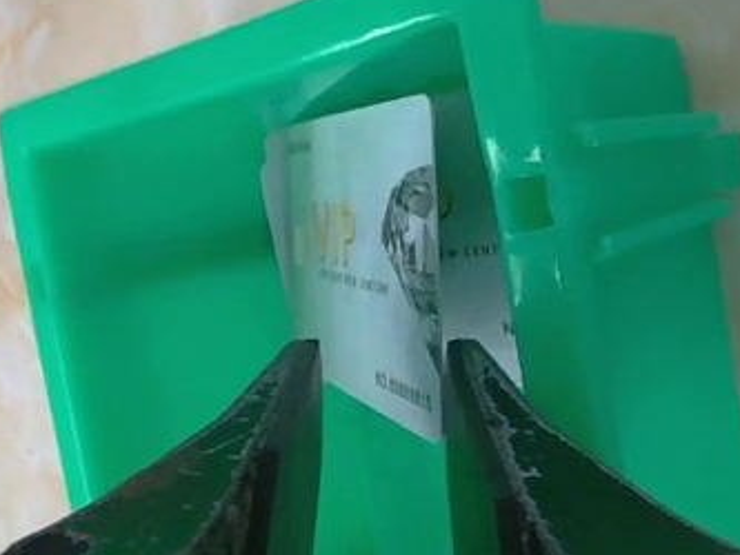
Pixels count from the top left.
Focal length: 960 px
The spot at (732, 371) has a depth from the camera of 0.185 m.
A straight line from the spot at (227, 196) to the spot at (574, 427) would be 0.118 m long.
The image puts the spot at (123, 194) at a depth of 0.200 m.
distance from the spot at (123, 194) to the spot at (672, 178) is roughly 0.110 m
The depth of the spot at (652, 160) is 0.145 m.
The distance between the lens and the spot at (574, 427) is 0.124 m.
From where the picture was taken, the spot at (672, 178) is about 0.152 m away.
